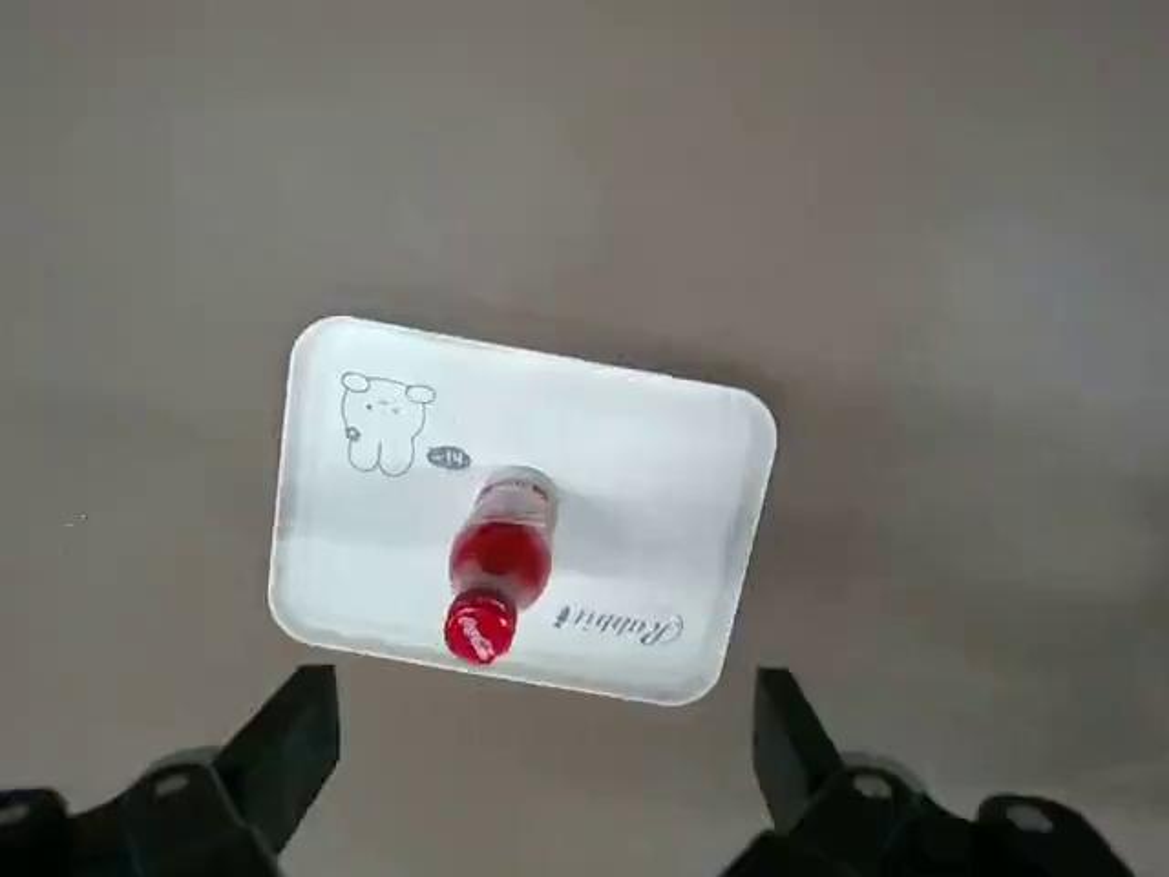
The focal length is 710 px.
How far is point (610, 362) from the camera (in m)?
0.449
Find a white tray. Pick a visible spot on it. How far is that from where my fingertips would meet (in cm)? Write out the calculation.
Where the fingertips would meet: at (550, 678), depth ≈ 15.6 cm
White tray: at (375, 603), depth ≈ 48.1 cm
Forward = object depth - fingertip depth = 48.1 - 15.6 = 32.5 cm
Right of the fingertips ≈ -13.6 cm
Down from the fingertips ≈ 5.5 cm
Distance = sqrt(forward^2 + right^2 + down^2) = sqrt(32.5^2 + (-13.6)^2 + 5.5^2) = 35.7 cm
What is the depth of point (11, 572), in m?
0.476
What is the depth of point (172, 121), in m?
0.419
